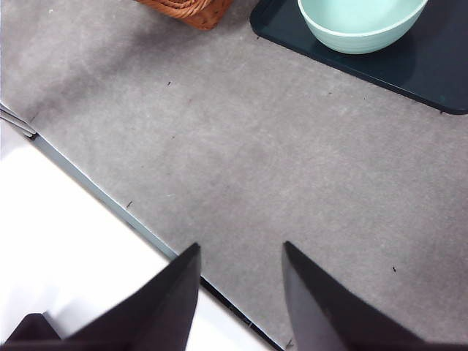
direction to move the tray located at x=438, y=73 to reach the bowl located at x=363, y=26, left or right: left
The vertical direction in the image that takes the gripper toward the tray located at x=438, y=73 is up.
